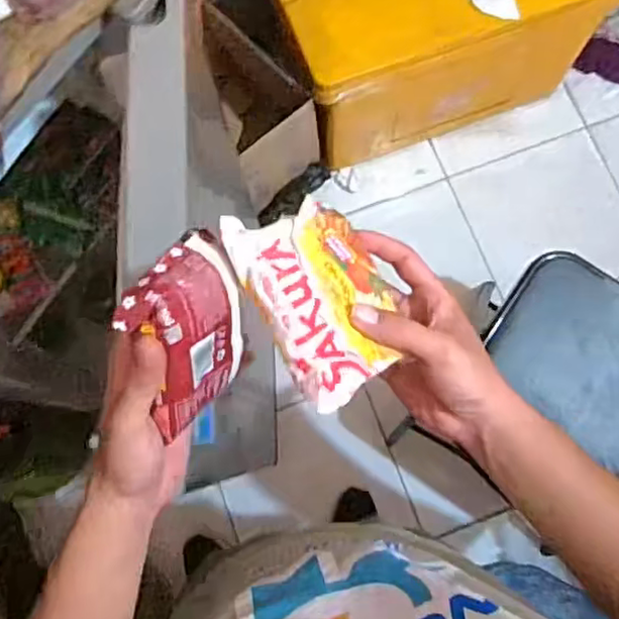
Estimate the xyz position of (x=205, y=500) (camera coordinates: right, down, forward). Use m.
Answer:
(-0.232, 0.425, 1.488)

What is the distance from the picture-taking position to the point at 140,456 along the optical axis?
39.4 cm

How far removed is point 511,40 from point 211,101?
0.71 metres

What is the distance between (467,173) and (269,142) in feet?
1.72

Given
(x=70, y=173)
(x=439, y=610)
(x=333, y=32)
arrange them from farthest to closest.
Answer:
(x=333, y=32), (x=70, y=173), (x=439, y=610)

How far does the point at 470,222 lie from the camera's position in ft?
5.53

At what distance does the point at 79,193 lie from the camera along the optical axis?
1166 mm

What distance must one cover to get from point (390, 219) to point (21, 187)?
0.92 m

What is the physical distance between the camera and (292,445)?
4.927ft

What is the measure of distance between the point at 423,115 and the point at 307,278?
52.79 inches

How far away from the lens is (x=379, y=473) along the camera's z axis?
1.53 meters

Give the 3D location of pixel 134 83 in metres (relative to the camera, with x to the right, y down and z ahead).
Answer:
(-0.159, -0.206, 0.602)

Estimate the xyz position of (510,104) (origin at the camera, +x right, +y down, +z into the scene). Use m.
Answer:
(0.506, -0.516, 1.649)

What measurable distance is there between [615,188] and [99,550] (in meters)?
1.65

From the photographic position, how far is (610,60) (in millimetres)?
1644

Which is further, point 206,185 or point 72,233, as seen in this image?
point 206,185

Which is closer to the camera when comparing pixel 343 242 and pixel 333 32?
pixel 343 242

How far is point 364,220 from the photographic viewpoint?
1.73 meters

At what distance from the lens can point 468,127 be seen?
5.476 feet

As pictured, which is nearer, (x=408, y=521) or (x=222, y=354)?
(x=222, y=354)

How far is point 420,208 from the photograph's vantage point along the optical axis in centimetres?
173.2

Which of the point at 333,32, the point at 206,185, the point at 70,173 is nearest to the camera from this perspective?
the point at 70,173

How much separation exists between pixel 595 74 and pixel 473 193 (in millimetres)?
428
